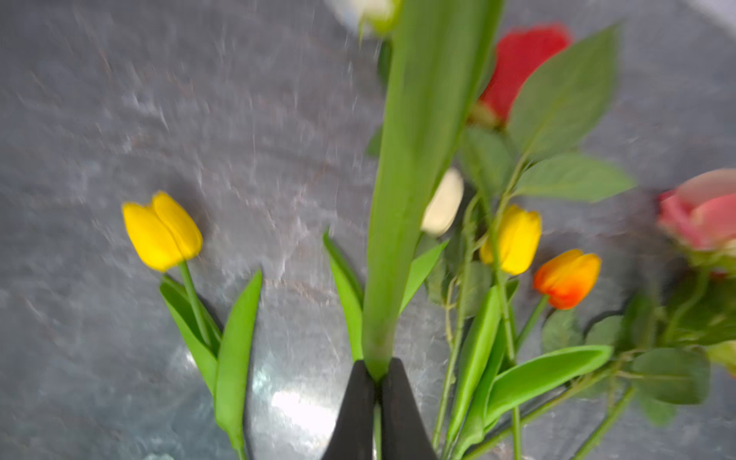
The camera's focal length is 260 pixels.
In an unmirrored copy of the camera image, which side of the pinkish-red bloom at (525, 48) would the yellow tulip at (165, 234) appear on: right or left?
left

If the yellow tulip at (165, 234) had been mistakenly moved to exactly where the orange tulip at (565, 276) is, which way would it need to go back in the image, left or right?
left

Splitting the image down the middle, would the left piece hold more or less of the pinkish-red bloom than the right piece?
less

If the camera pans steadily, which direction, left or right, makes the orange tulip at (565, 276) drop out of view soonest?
left

